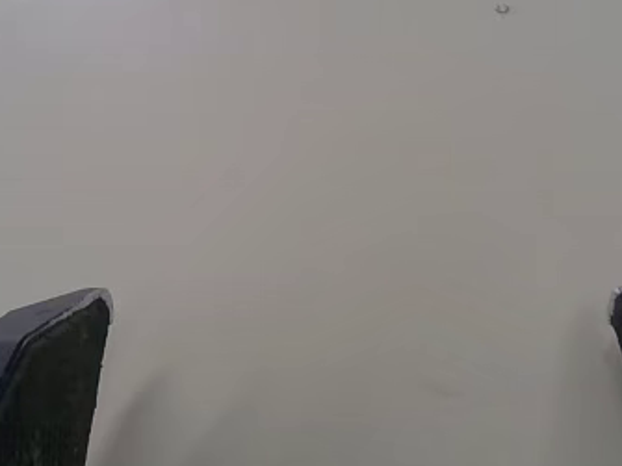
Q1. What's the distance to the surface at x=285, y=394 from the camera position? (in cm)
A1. 10.9 centimetres

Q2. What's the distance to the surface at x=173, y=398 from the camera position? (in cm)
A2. 11.0 centimetres

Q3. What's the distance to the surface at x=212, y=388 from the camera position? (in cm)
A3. 11.1 centimetres

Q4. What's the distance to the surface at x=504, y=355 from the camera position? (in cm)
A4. 11.0 centimetres

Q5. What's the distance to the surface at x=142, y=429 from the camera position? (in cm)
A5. 10.6 centimetres

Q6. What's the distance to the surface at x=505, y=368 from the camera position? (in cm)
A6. 10.8 centimetres

